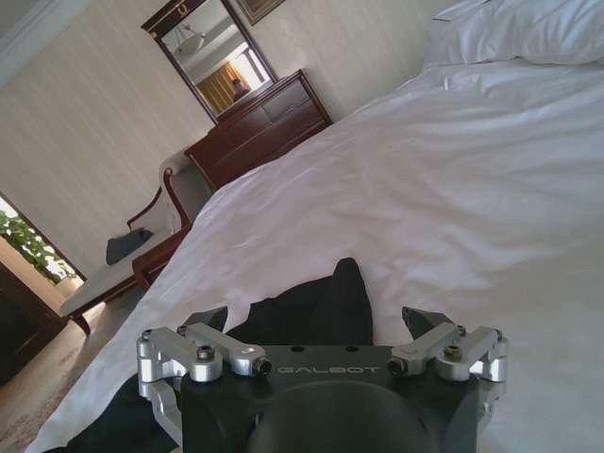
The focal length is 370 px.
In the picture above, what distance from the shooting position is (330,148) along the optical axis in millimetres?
1077

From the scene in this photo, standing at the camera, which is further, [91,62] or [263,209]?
[91,62]

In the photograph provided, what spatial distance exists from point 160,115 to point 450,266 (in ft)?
11.47

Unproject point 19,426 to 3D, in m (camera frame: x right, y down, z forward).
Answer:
(-1.933, 1.363, 2.563)

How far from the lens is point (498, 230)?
376mm

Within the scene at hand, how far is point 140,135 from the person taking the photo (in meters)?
3.47

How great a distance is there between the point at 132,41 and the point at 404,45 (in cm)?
229.2

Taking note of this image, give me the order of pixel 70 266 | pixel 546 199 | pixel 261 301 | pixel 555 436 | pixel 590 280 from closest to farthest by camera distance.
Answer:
1. pixel 555 436
2. pixel 590 280
3. pixel 546 199
4. pixel 261 301
5. pixel 70 266

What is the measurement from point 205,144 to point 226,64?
748 mm

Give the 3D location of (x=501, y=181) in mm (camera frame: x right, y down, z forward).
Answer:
(244, -58, 441)

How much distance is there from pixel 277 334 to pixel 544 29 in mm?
662

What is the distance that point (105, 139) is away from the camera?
11.484ft

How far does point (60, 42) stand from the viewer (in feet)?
10.42

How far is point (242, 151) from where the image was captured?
118.91 inches

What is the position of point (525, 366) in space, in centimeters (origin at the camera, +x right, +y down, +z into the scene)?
(15.2, 9.1, 24.5)

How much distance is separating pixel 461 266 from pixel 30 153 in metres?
4.32

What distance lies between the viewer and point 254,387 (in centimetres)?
11.8

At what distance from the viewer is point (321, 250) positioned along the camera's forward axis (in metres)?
0.56

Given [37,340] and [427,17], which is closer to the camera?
[427,17]

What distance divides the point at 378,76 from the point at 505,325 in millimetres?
3210

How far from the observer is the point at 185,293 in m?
0.75

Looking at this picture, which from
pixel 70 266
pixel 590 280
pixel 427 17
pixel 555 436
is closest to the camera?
pixel 555 436

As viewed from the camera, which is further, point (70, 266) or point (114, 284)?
point (70, 266)
